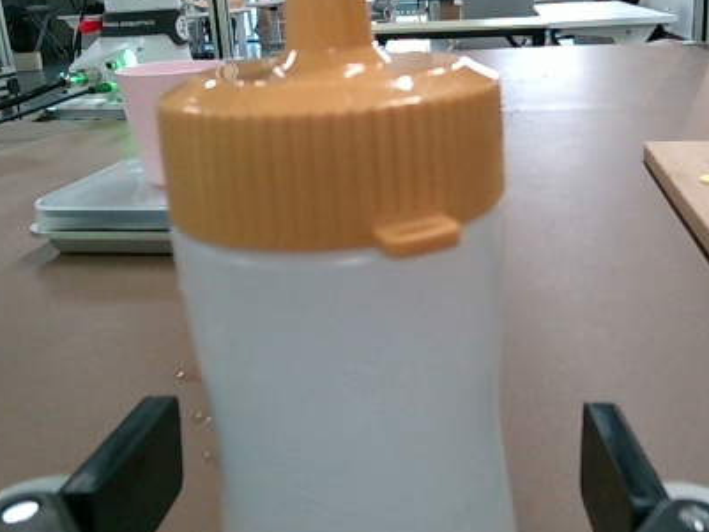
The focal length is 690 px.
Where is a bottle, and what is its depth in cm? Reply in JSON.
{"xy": [335, 167], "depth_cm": 8.4}
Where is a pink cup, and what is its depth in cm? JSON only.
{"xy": [147, 82], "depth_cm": 45.7}
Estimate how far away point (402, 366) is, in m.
0.09
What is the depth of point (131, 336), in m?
0.36
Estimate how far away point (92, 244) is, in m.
0.47
